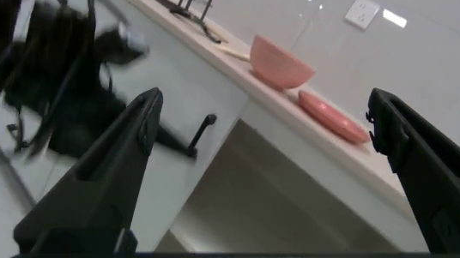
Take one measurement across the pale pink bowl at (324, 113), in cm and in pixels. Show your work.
Real span ≈ 14.2 cm
Edges: (298, 96), (366, 141)
Apparent span = sqrt((366 - 298)^2 + (141 - 96)^2) = 82 px
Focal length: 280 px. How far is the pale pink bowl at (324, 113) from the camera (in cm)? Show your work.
Depth = focal length * real span / apparent span = 280 * 14.2 / 82 = 48.5 cm
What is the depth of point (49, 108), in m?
0.288
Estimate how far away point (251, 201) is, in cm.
83.3
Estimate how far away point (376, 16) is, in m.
0.943
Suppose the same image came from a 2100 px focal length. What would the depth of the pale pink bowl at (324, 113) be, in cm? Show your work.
Depth = focal length * real span / apparent span = 2100 * 14.2 / 82 = 363.7 cm
